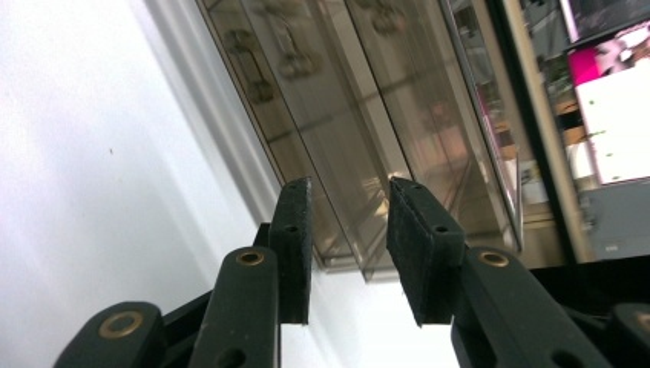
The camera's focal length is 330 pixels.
Give me the depth of the surface at (430, 174).
5.6 in.
Give me the depth of the surface at (233, 177).
6.3 in.
Give me the depth of the surface at (425, 69).
5.0 in.
Give me the depth of the surface at (376, 224).
6.5 in.
